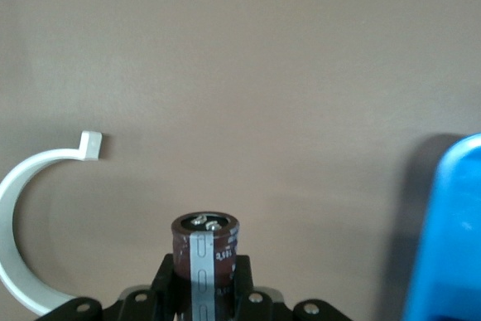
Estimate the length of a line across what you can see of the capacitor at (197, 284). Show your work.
Real size ≈ 2.3 cm
Opposite edges: (178, 284), (233, 284)
Size in the image = 233 - 178 = 55 px
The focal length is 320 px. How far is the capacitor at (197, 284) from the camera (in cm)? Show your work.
Distance = focal length * real size / size in the image = 320 * 2.3 / 55 = 13.4 cm
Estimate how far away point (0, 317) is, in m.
0.337
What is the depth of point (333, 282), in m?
0.309
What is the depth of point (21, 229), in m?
0.325
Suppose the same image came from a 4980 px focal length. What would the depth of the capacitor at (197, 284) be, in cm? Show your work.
Distance = focal length * real size / size in the image = 4980 * 2.3 / 55 = 208.3 cm
